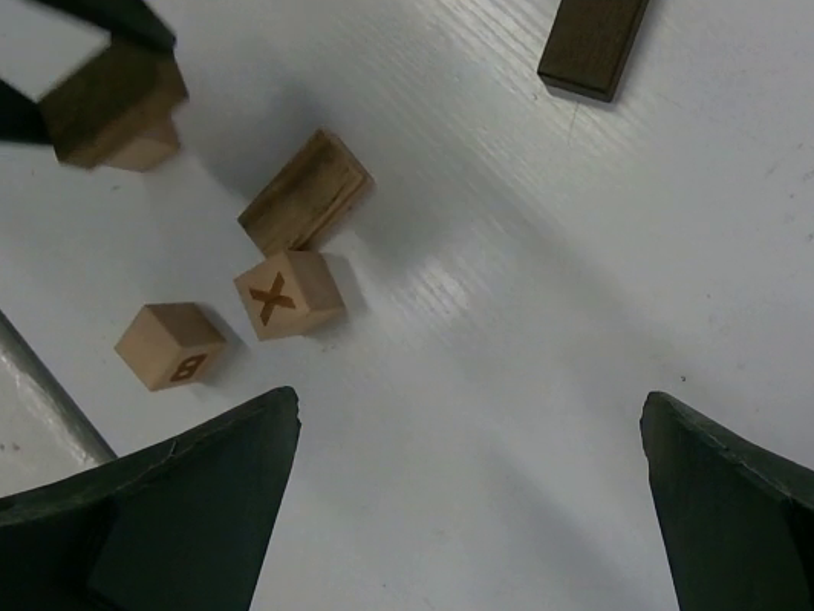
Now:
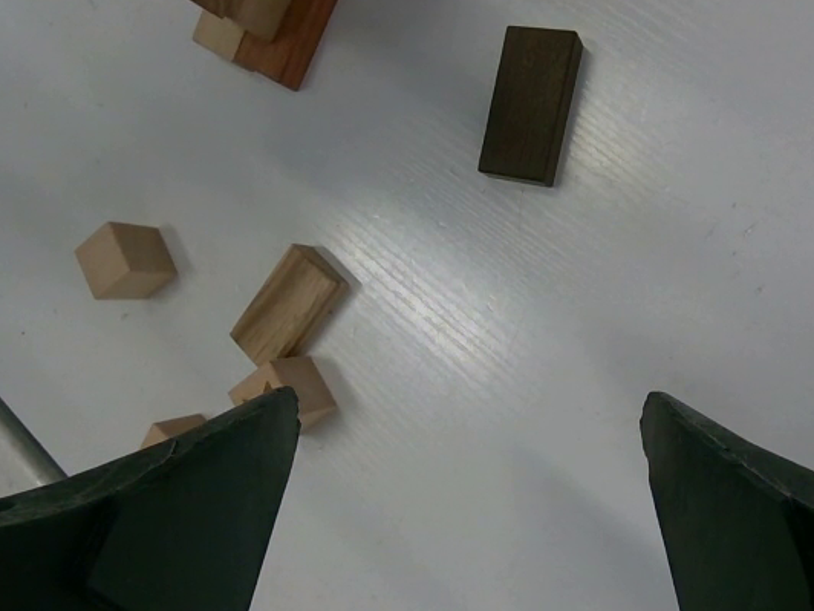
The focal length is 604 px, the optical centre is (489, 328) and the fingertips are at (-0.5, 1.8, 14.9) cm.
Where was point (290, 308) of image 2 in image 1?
[307, 199]
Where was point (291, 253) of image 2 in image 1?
[316, 138]
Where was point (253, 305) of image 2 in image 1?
[266, 191]
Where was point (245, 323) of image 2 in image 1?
[256, 210]
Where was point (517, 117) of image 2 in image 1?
[589, 18]
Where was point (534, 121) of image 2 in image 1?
[606, 25]
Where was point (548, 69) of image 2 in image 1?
out of view
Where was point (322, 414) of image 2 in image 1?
[329, 314]
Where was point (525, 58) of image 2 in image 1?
out of view
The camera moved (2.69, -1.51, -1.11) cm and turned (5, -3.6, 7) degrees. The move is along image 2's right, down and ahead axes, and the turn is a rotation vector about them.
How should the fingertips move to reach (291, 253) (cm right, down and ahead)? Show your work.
In image 1: (316, 138)
Lens distortion: small
Corrected for the turn = (316, 138) rotated by (-5, 3.6, -7) degrees = (342, 216)
Shift in x = 342 − 291 = 51 px
Pixels from centre = 342 − 489 = -147 px
Depth = (focal length × move right − pixels from centre × move ahead) ÷ shift = (604 × 2.69 − (-147) × (-1.11)) ÷ 51 = (1624.76 − 163.17) ÷ 51 = 1461.59 ÷ 51 = 28.7 cm
Right of the camera = (x − centre x) × depth ÷ focal length = (291 − 489) × 28.7 ÷ 604 = -9.4 cm
Down from the camera = (y − centre y) × depth ÷ focal length = (253 − 328) × 28.7 ÷ 604 = -3.6 cm
Offset = (right, down, depth) − fingertips = (-9.4, -3.6, 28.7) − (-0.5, 1.8, 14.9) = (-8.9, -5.4, 13.8) cm
Between the fingers? no
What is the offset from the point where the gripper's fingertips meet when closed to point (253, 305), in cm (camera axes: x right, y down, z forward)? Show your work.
In image 1: (266, 191)
Lens distortion: small
Corrected for the turn = (266, 191) rotated by (-5, 3.6, -7) degrees = (300, 272)
Shift in x = 300 − 253 = 47 px
Pixels from centre = 300 − 489 = -189 px
Depth = (focal length × move right − pixels from centre × move ahead) ÷ shift = (604 × 2.69 − (-189) × (-1.11)) ÷ 47 = (1624.76 − 209.79) ÷ 47 = 1414.97 ÷ 47 = 30.1 cm
Right of the camera = (x − centre x) × depth ÷ focal length = (253 − 489) × 30.1 ÷ 604 = -11.8 cm
Down from the camera = (y − centre y) × depth ÷ focal length = (305 − 328) × 30.1 ÷ 604 = -1.1 cm
Offset = (right, down, depth) − fingertips = (-11.8, -1.1, 30.1) − (-0.5, 1.8, 14.9) = (-11.3, -2.9, 15.2) cm
Between the fingers? no
